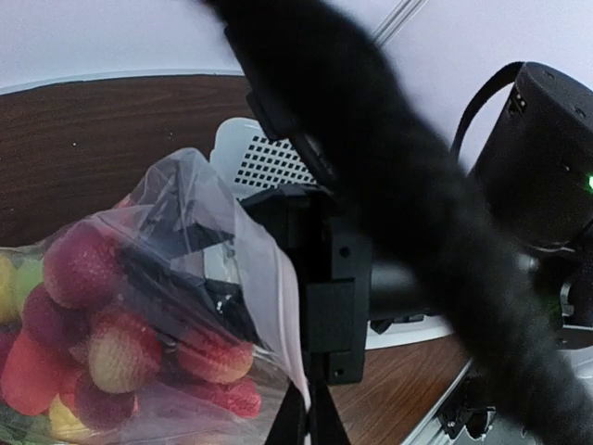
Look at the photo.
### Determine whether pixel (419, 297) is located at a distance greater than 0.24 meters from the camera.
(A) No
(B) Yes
A

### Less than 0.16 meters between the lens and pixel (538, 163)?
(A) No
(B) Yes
B

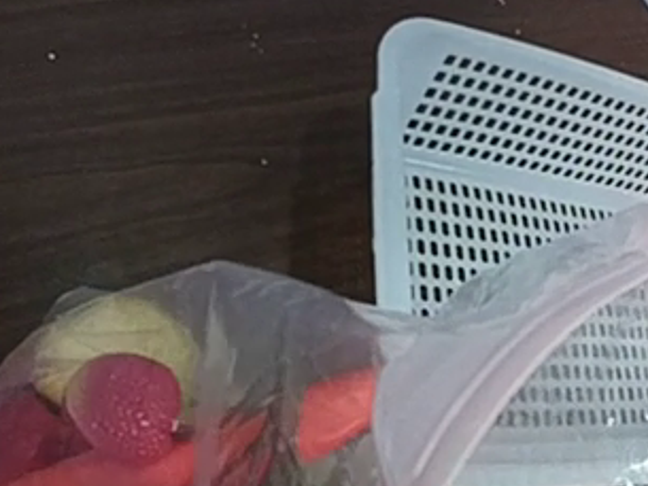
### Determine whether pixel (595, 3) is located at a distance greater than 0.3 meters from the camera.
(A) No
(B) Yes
B

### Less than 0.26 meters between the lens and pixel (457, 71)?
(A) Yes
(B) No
B

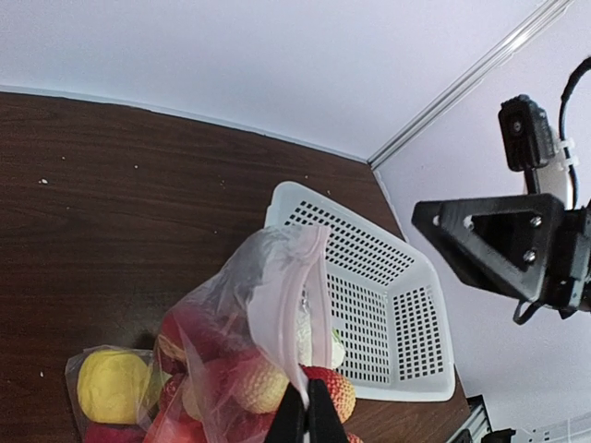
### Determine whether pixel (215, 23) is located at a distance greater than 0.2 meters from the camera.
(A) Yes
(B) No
A

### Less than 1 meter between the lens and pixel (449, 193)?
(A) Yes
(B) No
A

